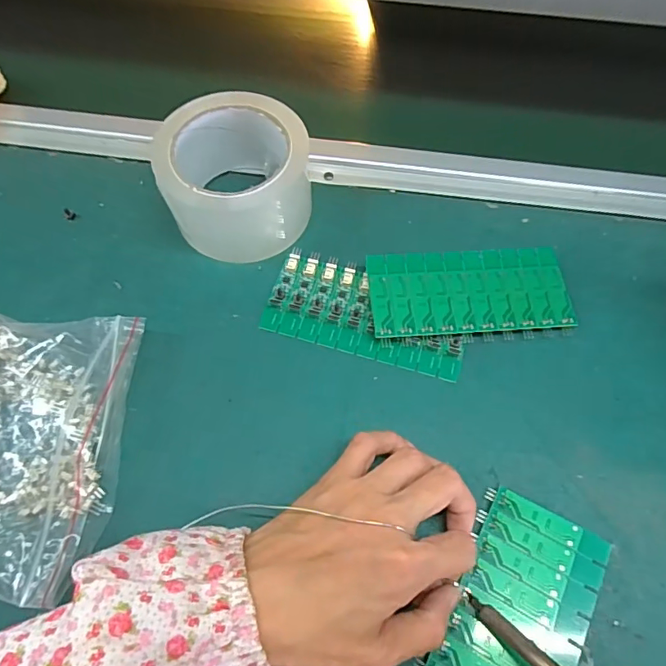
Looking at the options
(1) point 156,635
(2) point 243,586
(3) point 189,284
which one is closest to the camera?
(1) point 156,635

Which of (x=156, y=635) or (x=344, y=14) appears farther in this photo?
(x=344, y=14)

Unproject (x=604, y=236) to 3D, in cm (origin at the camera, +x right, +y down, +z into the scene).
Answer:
(21.0, -7.4, 37.2)

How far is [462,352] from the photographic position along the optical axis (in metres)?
0.32

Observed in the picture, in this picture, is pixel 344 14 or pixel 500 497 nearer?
pixel 500 497

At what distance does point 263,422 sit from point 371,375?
76mm

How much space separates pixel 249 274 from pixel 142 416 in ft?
0.41

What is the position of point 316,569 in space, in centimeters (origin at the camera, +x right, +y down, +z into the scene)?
(-0.8, 10.6, 21.6)

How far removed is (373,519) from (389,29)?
1.578 ft

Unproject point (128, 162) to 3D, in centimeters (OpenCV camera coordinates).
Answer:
(-17.1, -14.3, 40.2)

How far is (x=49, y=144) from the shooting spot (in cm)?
40.9

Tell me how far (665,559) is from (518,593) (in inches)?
3.65

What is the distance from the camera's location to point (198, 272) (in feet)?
1.16

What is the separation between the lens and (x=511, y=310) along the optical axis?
12.97 inches

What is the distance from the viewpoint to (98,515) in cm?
27.1

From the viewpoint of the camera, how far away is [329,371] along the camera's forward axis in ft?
1.06

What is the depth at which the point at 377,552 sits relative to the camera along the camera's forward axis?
21.4cm

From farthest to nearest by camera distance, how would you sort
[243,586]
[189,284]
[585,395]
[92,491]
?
1. [189,284]
2. [585,395]
3. [92,491]
4. [243,586]

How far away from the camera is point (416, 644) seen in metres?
0.22

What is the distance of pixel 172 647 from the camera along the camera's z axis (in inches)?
7.35

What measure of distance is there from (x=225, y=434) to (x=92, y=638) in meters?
0.13

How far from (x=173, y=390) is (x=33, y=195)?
0.23 metres

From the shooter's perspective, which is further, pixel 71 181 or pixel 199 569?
pixel 71 181
